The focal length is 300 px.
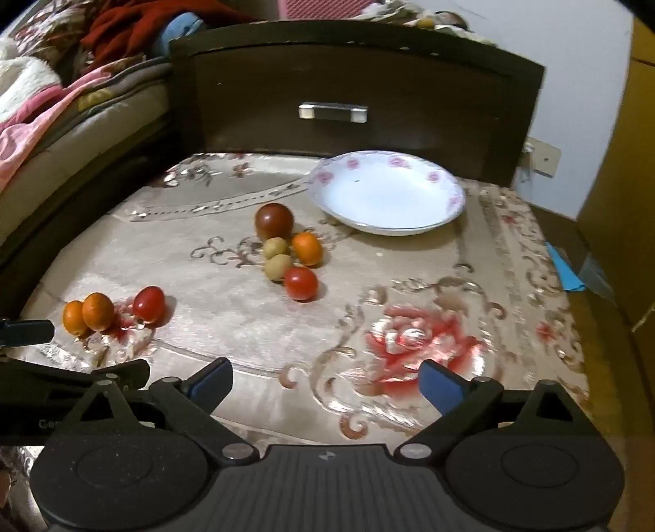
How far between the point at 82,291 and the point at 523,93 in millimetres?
588

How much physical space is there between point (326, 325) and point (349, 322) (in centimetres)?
1.9

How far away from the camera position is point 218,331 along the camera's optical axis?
24.0 centimetres

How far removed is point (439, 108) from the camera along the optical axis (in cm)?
33.3

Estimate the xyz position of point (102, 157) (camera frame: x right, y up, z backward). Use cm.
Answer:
(-32.5, 18.7, -31.1)

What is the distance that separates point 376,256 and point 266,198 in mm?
168

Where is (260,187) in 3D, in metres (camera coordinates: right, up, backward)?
(-0.095, 0.136, -0.386)

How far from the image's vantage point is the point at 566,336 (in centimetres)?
22.2

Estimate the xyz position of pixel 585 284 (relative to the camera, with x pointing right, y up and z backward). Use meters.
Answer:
(0.743, 0.013, -0.654)

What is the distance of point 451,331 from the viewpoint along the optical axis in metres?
0.236

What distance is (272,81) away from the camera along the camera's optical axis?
0.352m

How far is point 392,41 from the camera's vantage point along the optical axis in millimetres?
280

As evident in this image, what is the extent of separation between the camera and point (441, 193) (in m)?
0.348

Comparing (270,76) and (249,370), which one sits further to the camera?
(270,76)

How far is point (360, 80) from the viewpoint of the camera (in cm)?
33.0

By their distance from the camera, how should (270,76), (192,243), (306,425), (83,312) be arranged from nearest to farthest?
(306,425)
(83,312)
(192,243)
(270,76)

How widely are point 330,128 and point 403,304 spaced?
28.5cm

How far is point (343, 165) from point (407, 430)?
328 mm

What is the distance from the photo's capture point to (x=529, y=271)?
280 mm

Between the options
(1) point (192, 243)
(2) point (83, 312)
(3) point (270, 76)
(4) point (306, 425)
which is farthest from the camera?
(3) point (270, 76)

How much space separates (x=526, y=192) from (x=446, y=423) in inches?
36.19

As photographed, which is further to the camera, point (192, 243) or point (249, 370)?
point (192, 243)

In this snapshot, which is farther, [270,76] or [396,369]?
[270,76]
